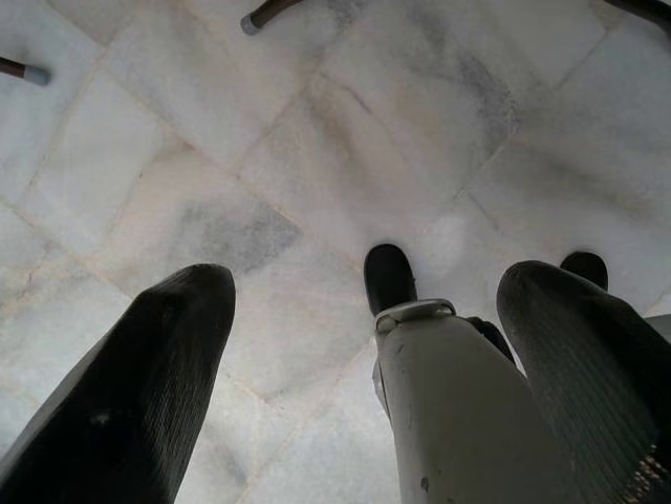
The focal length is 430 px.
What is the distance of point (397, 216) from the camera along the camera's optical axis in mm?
642

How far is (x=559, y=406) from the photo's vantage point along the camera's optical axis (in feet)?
0.27

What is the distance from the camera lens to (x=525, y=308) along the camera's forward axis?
3.62 inches

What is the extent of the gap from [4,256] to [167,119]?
0.35m

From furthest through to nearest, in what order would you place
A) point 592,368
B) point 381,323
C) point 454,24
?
point 454,24 → point 381,323 → point 592,368

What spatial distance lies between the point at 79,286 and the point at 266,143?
14.87 inches

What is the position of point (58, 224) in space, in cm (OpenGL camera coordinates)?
(-45.0, 4.8, -67.5)

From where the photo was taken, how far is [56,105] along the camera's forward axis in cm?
66.5

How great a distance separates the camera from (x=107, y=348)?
0.06 meters

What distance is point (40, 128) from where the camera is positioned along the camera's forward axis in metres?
0.67

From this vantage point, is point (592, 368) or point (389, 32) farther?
point (389, 32)

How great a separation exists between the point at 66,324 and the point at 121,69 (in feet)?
1.35

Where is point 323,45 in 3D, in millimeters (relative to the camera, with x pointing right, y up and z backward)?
(-26, 312, -635)

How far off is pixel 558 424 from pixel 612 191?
0.66 meters

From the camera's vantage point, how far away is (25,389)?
69.3 centimetres

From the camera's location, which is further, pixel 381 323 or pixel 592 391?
pixel 381 323

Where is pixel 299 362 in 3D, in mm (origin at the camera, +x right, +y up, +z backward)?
(-64, -168, -660)

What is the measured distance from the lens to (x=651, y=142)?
2.029 ft

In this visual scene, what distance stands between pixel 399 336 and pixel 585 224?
0.49m

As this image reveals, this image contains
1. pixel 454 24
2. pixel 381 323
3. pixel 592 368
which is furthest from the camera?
pixel 454 24

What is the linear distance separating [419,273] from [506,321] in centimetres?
54.8

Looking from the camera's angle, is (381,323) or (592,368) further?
(381,323)

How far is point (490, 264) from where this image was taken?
63.8 centimetres
